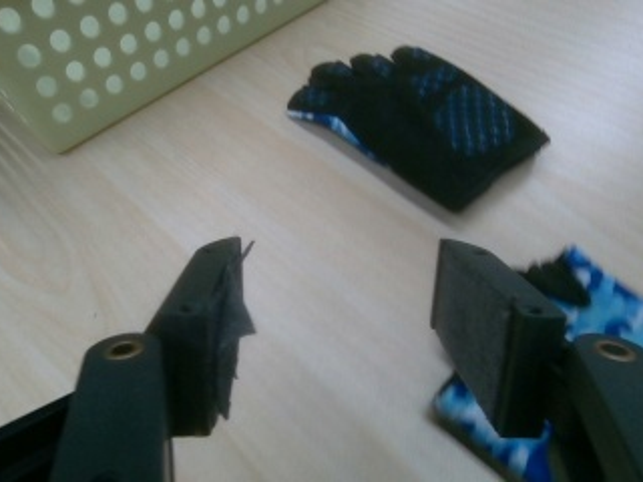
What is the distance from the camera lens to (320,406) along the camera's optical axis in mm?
153

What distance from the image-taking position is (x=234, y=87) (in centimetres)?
25.6

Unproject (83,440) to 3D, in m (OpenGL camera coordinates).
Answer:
(-0.028, -0.023, -0.050)

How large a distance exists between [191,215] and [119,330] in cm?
6.1

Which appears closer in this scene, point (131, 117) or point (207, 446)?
point (207, 446)

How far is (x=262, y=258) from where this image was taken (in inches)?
7.41

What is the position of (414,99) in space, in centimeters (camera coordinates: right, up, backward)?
(4.8, 7.3, -22.8)

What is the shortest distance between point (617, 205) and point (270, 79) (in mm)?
193

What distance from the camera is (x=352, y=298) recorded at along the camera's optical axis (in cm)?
17.8

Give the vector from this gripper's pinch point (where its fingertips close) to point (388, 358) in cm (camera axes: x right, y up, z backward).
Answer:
(2.2, -3.7, -5.1)

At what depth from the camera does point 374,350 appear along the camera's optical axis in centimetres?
16.6

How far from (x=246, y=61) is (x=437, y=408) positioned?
0.738 ft

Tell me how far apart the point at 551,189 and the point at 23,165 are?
0.27m

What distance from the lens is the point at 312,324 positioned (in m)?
0.17

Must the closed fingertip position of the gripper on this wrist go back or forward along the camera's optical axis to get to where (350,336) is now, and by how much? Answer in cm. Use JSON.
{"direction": "forward", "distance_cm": 5.6}

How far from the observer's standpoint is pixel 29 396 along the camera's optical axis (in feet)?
0.50

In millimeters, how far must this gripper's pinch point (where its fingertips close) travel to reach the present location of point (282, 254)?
80

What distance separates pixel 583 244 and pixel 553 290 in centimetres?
4.1

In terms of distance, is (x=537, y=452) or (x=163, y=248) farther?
(x=163, y=248)

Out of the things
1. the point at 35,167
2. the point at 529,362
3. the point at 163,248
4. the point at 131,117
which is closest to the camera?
the point at 529,362

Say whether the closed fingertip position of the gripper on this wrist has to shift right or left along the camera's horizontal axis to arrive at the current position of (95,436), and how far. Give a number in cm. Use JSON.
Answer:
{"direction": "left", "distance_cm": 3.0}

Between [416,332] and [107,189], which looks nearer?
[416,332]

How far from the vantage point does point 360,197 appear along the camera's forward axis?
0.21 meters

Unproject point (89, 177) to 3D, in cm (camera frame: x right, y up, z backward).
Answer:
(-11.8, 3.2, -21.5)

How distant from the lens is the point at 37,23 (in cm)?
17.6

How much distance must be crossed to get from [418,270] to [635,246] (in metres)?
0.10

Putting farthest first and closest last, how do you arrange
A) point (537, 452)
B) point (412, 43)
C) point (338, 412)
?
point (412, 43)
point (338, 412)
point (537, 452)
